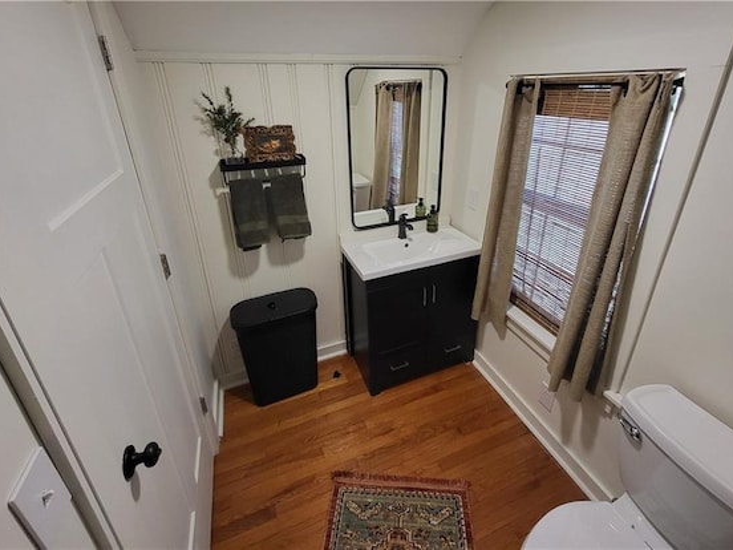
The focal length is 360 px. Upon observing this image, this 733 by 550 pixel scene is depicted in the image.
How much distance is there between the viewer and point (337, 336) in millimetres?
2469

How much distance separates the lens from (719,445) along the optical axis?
0.98 meters

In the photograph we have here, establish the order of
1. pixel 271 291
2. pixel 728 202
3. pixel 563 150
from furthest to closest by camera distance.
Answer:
pixel 271 291 > pixel 563 150 > pixel 728 202

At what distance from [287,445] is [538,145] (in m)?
1.89

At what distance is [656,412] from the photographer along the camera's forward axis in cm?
107

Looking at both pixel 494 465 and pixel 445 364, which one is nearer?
pixel 494 465

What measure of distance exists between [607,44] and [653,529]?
157cm

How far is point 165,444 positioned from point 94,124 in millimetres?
914

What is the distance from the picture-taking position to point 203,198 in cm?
181

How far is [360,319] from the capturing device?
6.97 feet

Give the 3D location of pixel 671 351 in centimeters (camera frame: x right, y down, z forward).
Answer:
(101, 25, 117)

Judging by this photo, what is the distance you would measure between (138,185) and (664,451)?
1808 mm

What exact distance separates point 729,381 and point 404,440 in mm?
1335

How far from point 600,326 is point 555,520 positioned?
658 millimetres

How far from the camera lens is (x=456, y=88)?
78.4 inches

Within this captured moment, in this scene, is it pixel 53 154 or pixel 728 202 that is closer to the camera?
pixel 53 154

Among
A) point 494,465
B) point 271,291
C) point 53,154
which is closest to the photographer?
point 53,154

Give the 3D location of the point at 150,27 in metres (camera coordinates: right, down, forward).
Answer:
(-0.81, -0.93, 1.40)

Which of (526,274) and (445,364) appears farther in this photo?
(445,364)

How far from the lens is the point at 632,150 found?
1102 millimetres

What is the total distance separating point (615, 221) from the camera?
46.7 inches

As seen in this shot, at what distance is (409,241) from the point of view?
2193mm

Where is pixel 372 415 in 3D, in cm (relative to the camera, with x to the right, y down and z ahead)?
(4, 79, 205)
